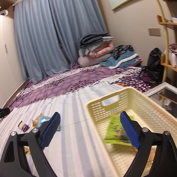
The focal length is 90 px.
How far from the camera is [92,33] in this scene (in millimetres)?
1152

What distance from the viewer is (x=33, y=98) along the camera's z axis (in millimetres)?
882

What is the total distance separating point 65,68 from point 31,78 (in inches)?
29.07

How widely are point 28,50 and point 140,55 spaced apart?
6.238 ft

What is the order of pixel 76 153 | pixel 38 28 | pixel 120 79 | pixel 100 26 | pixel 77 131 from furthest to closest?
1. pixel 100 26
2. pixel 38 28
3. pixel 120 79
4. pixel 77 131
5. pixel 76 153

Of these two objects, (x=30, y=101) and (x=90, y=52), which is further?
(x=90, y=52)

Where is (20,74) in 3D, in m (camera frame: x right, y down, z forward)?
(-1.305, -0.275, 1.234)

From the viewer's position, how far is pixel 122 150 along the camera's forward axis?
0.193 m

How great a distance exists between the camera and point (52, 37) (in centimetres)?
124.4

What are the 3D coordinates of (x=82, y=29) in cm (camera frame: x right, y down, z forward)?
(-12.0, -121.0, 144.1)

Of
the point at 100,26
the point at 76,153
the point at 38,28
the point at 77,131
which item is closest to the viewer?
the point at 76,153

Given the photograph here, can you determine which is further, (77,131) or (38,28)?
(38,28)

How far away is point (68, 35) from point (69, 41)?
0.117 meters

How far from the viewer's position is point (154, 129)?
0.196 metres

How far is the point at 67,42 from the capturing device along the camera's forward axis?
1391mm

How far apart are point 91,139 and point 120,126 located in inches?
4.54

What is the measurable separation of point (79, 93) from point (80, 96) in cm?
17.4

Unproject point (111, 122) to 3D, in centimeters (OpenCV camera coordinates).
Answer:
(7.0, 10.4, 24.2)

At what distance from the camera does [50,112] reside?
0.470 meters

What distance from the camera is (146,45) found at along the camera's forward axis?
2.584 ft

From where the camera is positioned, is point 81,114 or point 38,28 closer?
point 81,114

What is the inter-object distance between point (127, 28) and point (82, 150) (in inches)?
57.57

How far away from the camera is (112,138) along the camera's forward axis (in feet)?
0.581
